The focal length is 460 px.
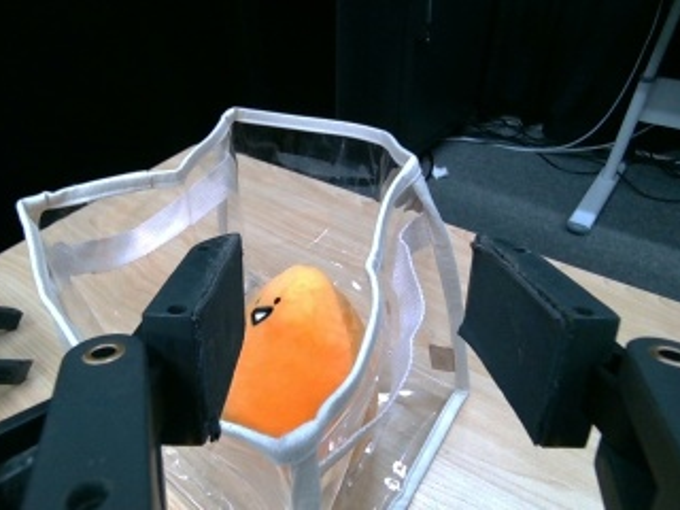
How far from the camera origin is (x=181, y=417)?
0.252 feet

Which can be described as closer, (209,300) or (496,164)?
(209,300)

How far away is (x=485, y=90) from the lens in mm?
2034

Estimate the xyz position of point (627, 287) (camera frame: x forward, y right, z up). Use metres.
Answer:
(0.470, 0.285, -0.033)

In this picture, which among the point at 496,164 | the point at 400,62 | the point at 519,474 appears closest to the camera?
the point at 519,474

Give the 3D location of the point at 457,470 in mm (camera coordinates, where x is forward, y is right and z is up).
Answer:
(340, 86, -158)

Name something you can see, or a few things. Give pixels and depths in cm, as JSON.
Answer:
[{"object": "toy", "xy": [294, 345], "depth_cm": 27.7}]

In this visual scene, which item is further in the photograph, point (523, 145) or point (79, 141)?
point (523, 145)

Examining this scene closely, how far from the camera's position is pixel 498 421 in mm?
368

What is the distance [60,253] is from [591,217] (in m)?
1.586

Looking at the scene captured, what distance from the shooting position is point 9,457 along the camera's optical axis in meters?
0.063

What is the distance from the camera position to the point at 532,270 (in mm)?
89

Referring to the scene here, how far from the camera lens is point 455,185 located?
1.752 metres

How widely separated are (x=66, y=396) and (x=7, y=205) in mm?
1211

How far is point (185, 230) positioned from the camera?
1.204 ft

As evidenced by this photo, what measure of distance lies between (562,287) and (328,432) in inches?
4.00

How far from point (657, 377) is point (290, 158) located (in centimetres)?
34.6

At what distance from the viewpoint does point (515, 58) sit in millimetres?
1903
